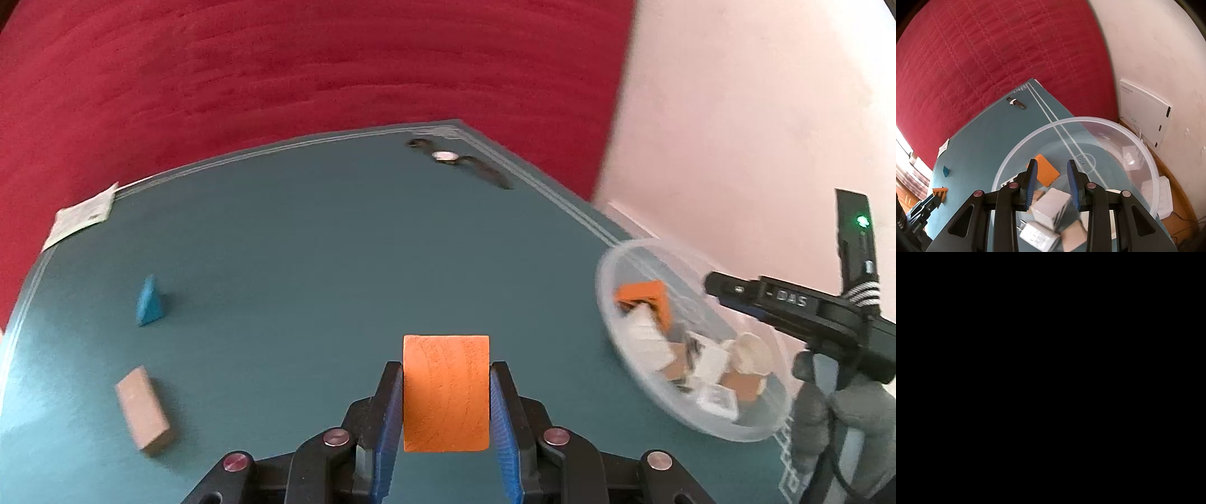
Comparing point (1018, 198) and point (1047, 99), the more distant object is point (1047, 99).
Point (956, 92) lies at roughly 18.3 in from the camera.
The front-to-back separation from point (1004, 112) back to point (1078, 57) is 5.6 in.
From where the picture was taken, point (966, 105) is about 20.7 in away.
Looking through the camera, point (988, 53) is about 16.7 in away.
